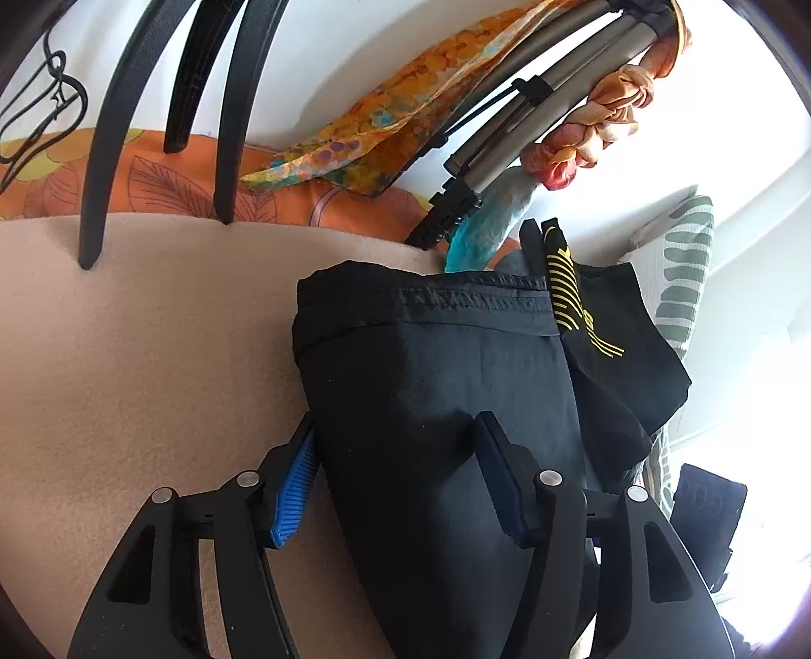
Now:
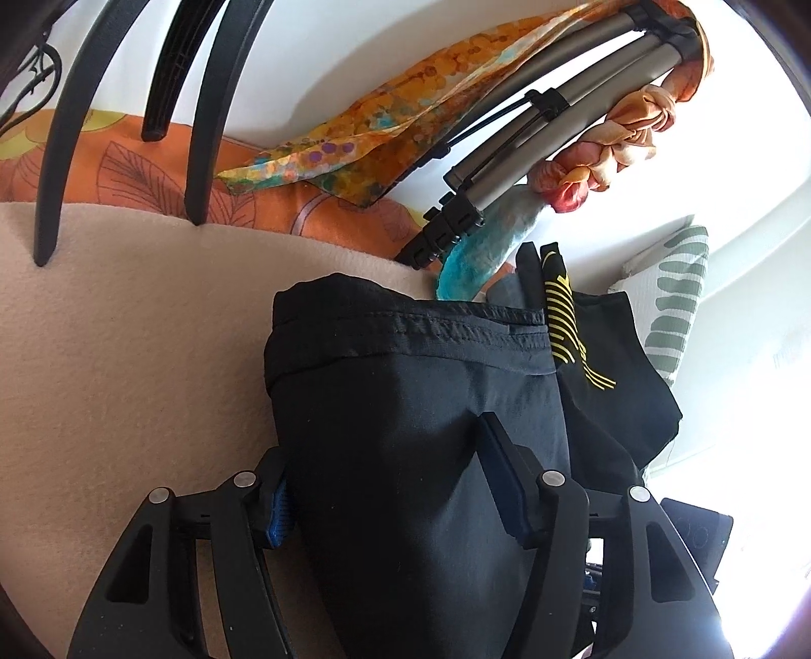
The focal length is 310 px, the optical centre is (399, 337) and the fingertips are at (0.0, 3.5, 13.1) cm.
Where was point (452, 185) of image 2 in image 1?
[452, 171]
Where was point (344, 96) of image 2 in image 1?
[346, 98]
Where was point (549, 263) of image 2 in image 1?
[550, 238]
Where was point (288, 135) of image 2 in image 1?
[297, 137]
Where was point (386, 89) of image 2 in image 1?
[383, 90]
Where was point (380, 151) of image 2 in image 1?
[383, 146]
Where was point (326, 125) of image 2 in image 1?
[331, 125]
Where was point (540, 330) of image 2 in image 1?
[542, 295]
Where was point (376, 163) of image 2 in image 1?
[381, 157]
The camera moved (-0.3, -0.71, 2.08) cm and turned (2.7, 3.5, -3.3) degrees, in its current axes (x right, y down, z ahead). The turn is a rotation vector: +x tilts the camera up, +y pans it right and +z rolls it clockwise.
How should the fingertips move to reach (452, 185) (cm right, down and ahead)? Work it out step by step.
Match in image 1: (452, 171)
Lens distortion: too large to triangulate
Estimated depth ≈ 18.7 cm
Right of the camera ≈ 3.5 cm
Down from the camera ≈ -10.1 cm
From the fingertips = (right, down, depth) - fingertips = (3.5, -10.1, 18.7) - (0.0, 3.5, 13.1) = (3.5, -13.6, 5.6) cm
Between the fingers? no
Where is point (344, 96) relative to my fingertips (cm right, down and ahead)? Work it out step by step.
Match in image 1: (346, 98)
Lens distortion: too large to triangulate
Estimated depth ≈ 15.8 cm
Right of the camera ≈ -3.7 cm
Down from the camera ≈ -16.0 cm
From the fingertips = (right, down, depth) - fingertips = (-3.7, -16.0, 15.8) - (0.0, 3.5, 13.1) = (-3.7, -19.5, 2.7) cm
Between the fingers? no
